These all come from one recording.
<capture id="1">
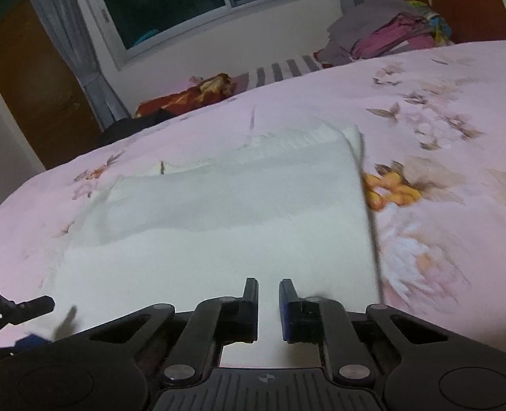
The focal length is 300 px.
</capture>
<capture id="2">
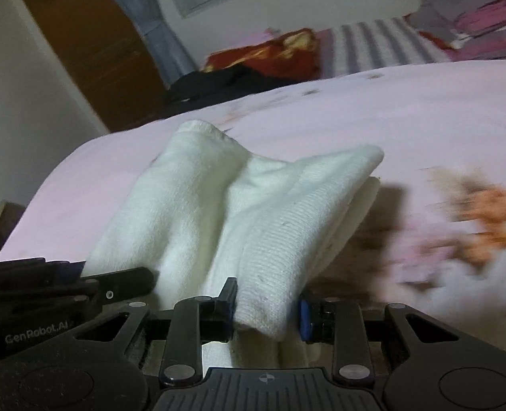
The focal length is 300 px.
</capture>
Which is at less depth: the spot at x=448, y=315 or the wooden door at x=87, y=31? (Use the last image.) The spot at x=448, y=315.
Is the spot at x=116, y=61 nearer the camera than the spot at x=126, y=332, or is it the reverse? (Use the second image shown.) The spot at x=126, y=332.
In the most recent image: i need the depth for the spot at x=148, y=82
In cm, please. 188.5 centimetres.
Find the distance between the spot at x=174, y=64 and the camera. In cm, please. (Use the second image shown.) 167.3 centimetres.
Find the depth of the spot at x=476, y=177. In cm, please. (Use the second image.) 22.6 centimetres.
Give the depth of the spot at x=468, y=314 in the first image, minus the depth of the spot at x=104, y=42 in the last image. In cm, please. -152.5 centimetres.
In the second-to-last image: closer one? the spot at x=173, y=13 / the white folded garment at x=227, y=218 The white folded garment at x=227, y=218.
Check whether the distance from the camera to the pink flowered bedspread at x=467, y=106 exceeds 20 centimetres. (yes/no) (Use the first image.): Yes.
